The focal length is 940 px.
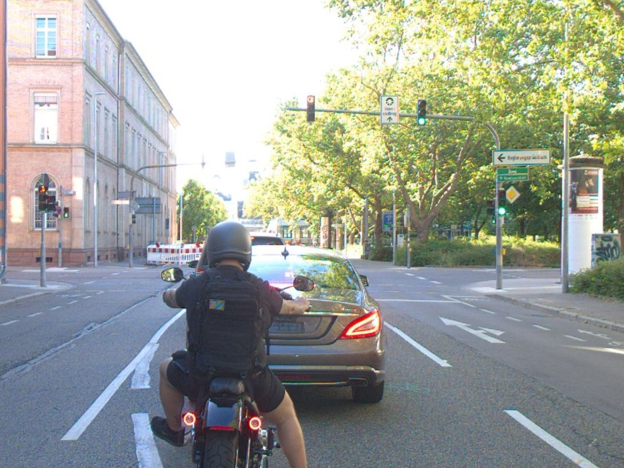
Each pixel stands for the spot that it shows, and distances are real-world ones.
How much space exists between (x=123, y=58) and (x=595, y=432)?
55776 mm

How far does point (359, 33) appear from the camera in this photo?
867 inches

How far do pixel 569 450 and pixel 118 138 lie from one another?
55.1 metres

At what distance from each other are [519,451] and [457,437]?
0.52 metres

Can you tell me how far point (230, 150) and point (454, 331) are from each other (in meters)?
36.9

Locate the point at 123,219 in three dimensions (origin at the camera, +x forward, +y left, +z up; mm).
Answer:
(60116, 12245, 928)

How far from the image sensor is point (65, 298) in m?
25.0

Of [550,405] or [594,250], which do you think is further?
[594,250]

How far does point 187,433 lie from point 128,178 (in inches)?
2286

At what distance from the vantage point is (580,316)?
66.7 feet

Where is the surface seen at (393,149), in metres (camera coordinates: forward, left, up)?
(59.48, -5.16, 5.13)

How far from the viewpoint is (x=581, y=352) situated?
13580mm

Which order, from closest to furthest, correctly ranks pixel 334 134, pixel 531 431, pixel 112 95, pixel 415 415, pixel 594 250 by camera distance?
pixel 531 431 → pixel 415 415 → pixel 594 250 → pixel 112 95 → pixel 334 134

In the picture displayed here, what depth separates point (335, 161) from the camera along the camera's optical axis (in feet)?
232

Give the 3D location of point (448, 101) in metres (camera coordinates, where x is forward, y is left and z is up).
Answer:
(49.20, -7.10, 6.62)

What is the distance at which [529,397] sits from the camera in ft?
30.9

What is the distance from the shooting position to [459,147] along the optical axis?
2273 inches

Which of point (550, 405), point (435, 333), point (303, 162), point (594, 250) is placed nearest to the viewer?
point (550, 405)

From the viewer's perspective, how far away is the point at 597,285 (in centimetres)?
2509

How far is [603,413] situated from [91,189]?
44.4m

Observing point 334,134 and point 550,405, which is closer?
point 550,405

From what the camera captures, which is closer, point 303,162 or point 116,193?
point 116,193

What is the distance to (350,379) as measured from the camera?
8.14 meters
